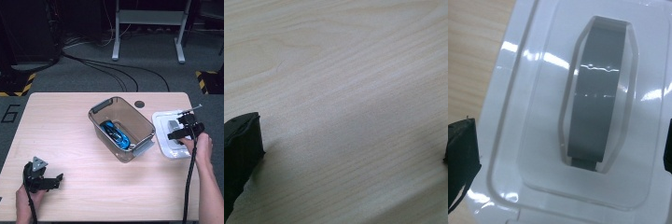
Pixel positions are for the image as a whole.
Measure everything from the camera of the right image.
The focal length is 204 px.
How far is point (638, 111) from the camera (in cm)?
16.0
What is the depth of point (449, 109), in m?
0.167
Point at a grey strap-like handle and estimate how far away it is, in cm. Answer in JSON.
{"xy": [598, 93], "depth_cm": 12.3}
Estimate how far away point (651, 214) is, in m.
0.151
